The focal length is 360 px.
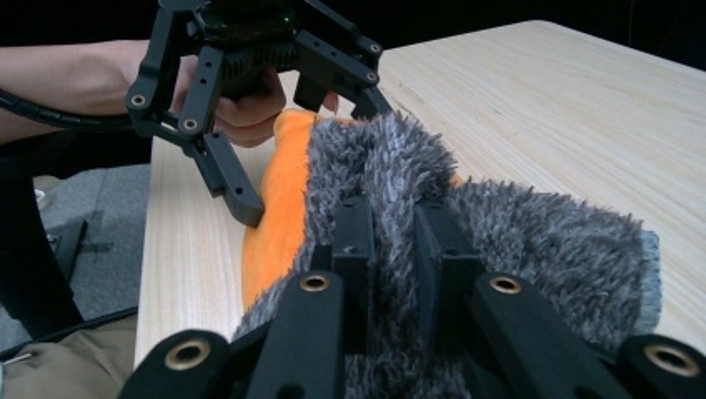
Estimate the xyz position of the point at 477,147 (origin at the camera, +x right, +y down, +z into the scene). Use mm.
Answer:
(114, -48, 331)

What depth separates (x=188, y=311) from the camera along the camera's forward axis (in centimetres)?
22.2

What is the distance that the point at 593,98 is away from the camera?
0.38m

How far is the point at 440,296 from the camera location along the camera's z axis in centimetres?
7.0

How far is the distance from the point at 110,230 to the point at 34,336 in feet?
3.14

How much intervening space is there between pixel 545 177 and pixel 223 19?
0.26m

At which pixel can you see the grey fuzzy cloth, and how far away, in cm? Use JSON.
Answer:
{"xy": [533, 241], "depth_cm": 9.0}

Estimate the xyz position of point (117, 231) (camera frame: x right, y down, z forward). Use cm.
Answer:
(-82.0, 11.3, 125.4)

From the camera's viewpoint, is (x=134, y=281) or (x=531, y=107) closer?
(x=531, y=107)

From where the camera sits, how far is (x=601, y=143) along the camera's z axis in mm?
322

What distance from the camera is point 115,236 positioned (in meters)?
1.24

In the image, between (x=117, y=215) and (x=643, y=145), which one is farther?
(x=117, y=215)

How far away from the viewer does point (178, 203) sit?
301 mm

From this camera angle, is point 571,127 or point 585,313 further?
point 571,127

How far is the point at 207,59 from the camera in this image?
16.5cm

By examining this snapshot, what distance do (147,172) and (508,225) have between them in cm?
168.2

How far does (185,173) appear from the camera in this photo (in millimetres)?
333

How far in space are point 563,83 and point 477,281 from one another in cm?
43.5
